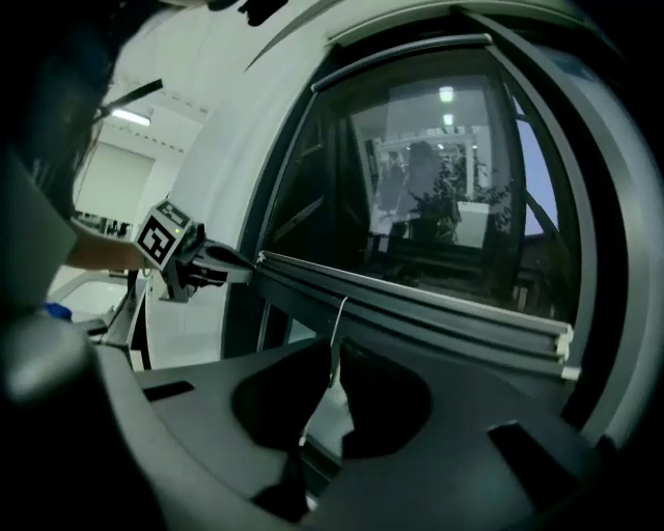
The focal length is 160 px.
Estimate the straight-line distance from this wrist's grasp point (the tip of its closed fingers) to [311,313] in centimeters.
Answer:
20.4

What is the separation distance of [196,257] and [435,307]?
33.8 centimetres

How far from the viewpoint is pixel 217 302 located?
0.42 metres

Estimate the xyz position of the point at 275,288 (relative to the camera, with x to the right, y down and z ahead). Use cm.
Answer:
(-14.7, 7.1, 38.3)

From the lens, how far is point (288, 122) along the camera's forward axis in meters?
0.46

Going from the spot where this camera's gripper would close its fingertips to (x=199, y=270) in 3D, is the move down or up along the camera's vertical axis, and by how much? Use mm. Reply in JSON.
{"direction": "up", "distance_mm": 40}

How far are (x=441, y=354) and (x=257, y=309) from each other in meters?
0.54

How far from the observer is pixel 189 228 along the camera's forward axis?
193mm

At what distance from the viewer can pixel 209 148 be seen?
12.51 inches

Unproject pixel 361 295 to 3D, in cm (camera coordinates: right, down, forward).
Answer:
(4.6, 5.5, 24.6)

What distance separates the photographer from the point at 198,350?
37.8 cm

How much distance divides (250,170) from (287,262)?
34.4 centimetres

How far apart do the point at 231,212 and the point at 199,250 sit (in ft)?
0.89

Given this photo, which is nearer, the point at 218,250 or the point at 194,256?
the point at 194,256

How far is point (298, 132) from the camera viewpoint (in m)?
0.46

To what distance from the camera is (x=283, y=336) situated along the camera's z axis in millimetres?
614

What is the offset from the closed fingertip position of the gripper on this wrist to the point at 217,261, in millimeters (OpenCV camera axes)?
(-170, -52, 102)

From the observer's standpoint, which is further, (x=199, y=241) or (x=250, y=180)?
(x=250, y=180)

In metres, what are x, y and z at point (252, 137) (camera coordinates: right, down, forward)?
(-0.267, -0.410, 0.407)

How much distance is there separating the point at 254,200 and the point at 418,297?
498 millimetres

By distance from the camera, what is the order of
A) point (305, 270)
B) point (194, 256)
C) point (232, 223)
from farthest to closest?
point (232, 223) > point (305, 270) > point (194, 256)

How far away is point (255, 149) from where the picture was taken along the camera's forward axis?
16.89 inches

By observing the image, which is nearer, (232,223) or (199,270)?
(199,270)

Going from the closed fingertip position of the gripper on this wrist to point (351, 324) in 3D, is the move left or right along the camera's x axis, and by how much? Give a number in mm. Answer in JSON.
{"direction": "right", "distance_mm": 37}

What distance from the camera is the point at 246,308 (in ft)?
1.59

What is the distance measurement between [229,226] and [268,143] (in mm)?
323

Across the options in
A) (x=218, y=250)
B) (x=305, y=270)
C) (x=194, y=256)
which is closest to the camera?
(x=194, y=256)
